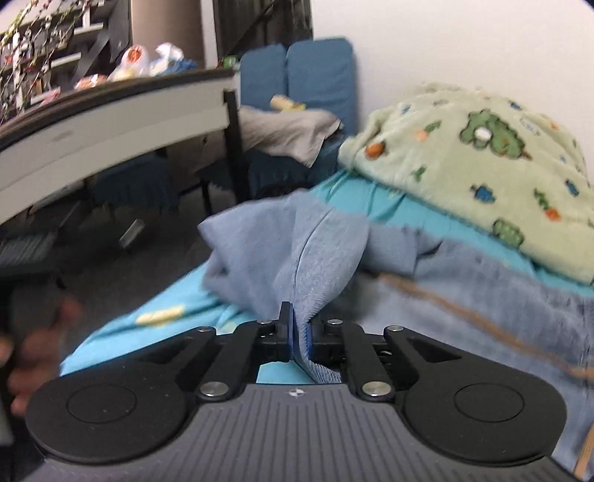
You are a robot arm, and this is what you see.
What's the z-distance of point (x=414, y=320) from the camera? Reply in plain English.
Approximately 265 mm.
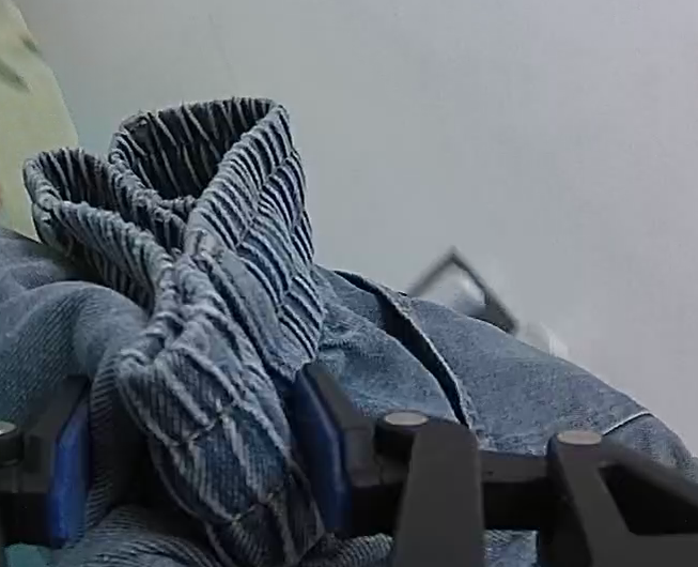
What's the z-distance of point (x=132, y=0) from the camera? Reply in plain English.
Approximately 978 mm.
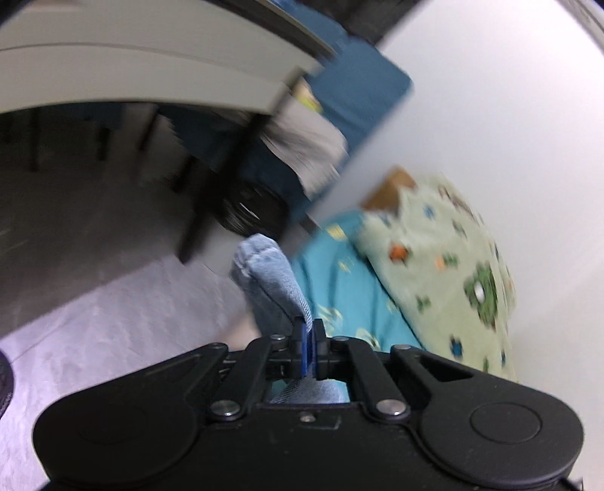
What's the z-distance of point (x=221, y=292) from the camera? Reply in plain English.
Approximately 850 mm.
